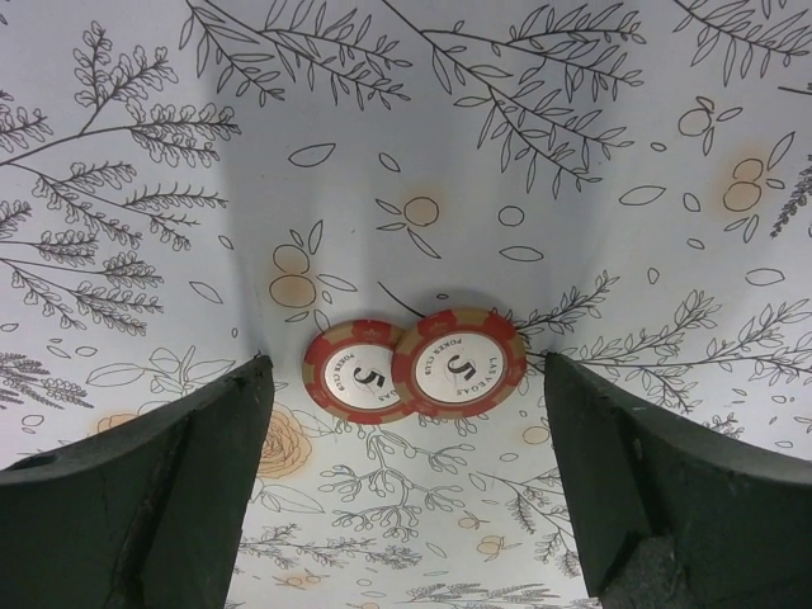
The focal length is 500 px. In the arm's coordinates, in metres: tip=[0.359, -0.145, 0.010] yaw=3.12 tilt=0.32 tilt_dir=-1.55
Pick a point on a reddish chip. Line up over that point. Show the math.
Reddish chip: pixel (458, 364)
Spot straight below the gripper: (406, 371)
Error right in the picture ≈ 0.015 m
Error up in the picture ≈ 0.004 m
Picture right, in the arm's axes = (cos(yaw), sin(yaw)) = (cos(3.12), sin(3.12)) = (-1.000, 0.022)
Picture up, in the arm's axes = (-sin(yaw), cos(yaw)) = (-0.022, -1.000)
Move = error right × picture right + error up × picture up = 0.015 × (-1.000, 0.022) + 0.004 × (-0.022, -1.000) = (-0.015, -0.004) m
New position = tip + move = (0.359, -0.145) + (-0.015, -0.004) = (0.344, -0.149) m
Distance to move = √((-0.015)² + (-0.004)²) = 0.016 m
Lined up before the move (within 0.02 m)? 0.016 < 0.02, so yes
